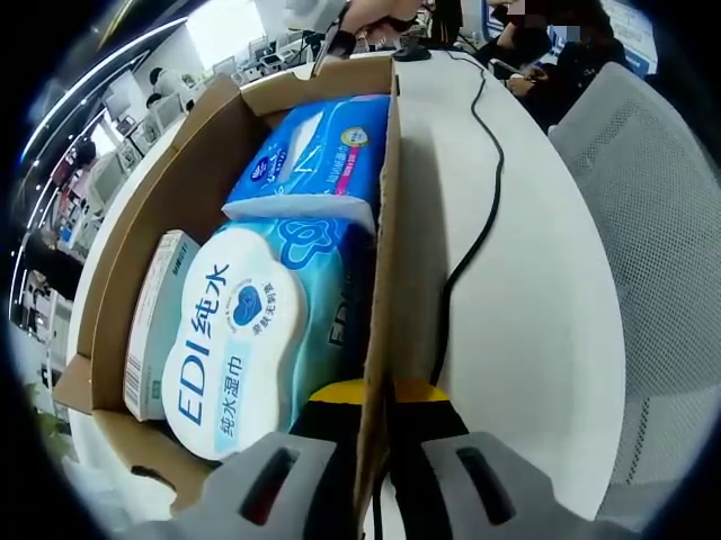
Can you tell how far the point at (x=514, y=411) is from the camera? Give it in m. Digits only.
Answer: 0.101
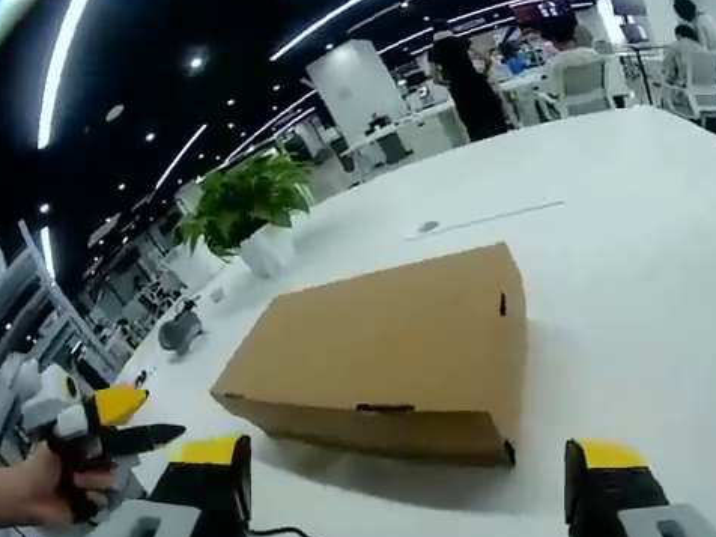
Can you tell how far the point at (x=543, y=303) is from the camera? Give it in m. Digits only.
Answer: 0.276
